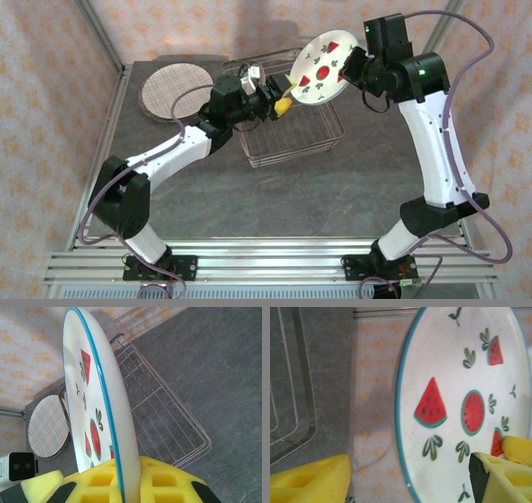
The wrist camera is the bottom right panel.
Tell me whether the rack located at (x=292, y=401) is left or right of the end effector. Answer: left
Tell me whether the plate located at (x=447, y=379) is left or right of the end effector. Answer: right
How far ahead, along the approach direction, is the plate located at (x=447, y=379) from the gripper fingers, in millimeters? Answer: 52
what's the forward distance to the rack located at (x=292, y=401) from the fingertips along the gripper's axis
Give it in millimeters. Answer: 257
